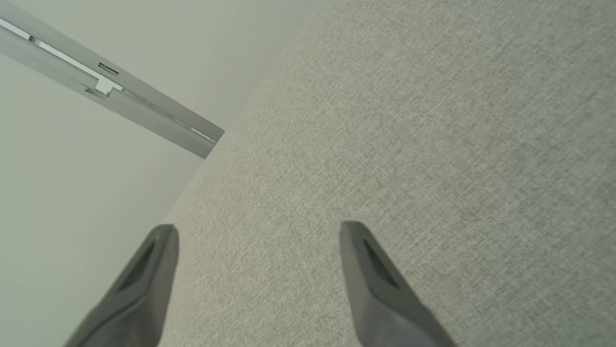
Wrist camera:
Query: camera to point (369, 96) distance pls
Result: 26.2 centimeters
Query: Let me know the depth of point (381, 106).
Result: 24.9 centimeters
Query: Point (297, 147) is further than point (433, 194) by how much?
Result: 10.1 centimeters
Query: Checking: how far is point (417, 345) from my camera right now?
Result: 7.4 centimeters
